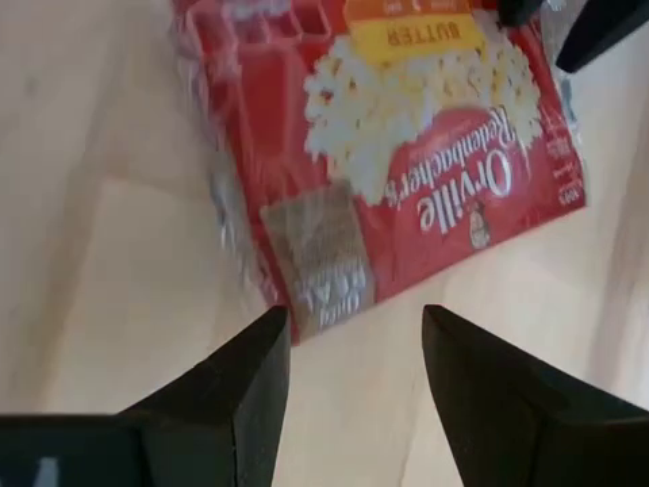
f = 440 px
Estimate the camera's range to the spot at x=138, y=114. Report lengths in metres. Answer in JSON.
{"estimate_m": 0.122}

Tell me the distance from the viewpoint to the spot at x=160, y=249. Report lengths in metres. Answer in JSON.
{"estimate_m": 0.127}

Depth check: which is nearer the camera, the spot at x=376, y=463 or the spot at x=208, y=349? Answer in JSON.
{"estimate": "spot at x=208, y=349"}

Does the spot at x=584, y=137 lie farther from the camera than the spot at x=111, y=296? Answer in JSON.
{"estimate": true}

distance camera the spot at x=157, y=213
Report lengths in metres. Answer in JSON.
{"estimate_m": 0.126}

